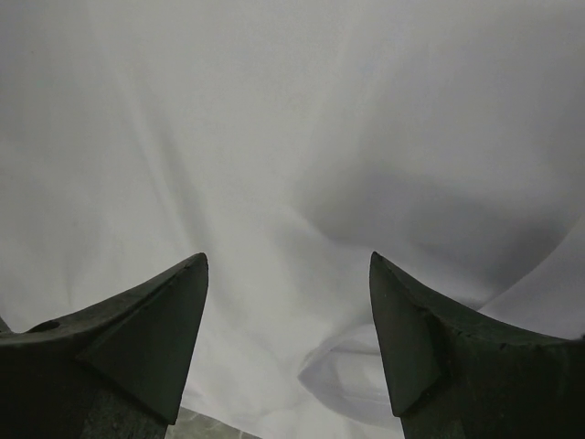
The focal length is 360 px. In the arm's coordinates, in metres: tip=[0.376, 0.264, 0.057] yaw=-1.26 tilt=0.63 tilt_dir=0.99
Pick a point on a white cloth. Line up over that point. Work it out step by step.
White cloth: pixel (285, 139)
Going straight down, the gripper lands at: (323, 225)
Gap right in the picture ≈ -0.020 m
Gap up in the picture ≈ 0.042 m
Picture right, in the arm's axes = (cos(yaw), sin(yaw)) = (cos(-1.26), sin(-1.26)) = (0.306, -0.952)
Picture up, in the arm's axes = (-sin(yaw), cos(yaw)) = (0.952, 0.306)
Move = gap right × picture right + gap up × picture up = -0.020 × (0.306, -0.952) + 0.042 × (0.952, 0.306) = (0.034, 0.032) m
Target = tip + move = (0.376, 0.264) + (0.034, 0.032) = (0.410, 0.296) m
Length of the move = √(0.034² + 0.032²) = 0.047 m
Lined up before the move (within 0.02 m)? 0.047 ≥ 0.02, so no
